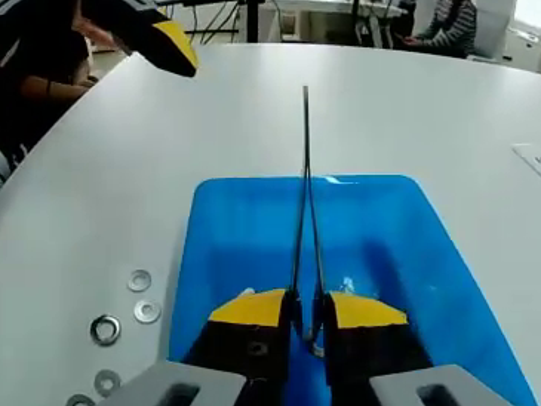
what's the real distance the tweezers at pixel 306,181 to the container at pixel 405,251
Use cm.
around 6.6cm
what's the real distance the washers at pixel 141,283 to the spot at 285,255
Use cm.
around 8.9cm
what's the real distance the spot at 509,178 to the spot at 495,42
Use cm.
around 224.2cm
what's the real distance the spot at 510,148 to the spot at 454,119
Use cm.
around 9.0cm
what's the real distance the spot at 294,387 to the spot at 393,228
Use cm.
around 10.1cm
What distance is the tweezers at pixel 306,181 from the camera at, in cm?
around 16.6cm
